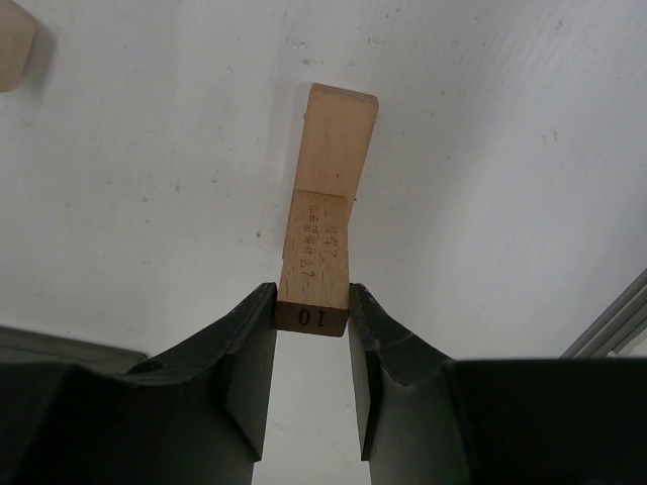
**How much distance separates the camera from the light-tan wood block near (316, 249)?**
Depth: 5.9in.

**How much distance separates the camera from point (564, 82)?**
Depth: 6.7in.

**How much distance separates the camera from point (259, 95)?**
Depth: 7.0in.

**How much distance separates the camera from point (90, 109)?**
Depth: 7.2in.

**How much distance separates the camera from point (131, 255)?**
Depth: 9.0in.

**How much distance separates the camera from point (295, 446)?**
Depth: 13.4in.

